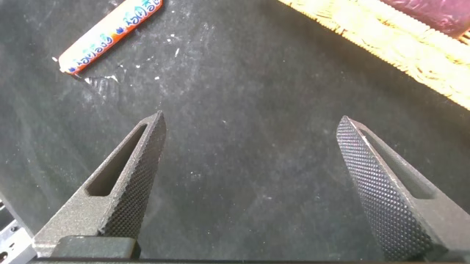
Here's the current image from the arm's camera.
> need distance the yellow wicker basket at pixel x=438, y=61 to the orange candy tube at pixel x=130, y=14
approximately 31.5 cm
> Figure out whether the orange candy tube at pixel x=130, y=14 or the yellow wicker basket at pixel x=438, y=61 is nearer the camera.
the yellow wicker basket
